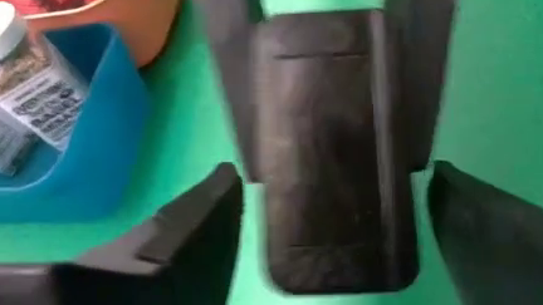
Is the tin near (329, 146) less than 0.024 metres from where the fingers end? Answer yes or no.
no
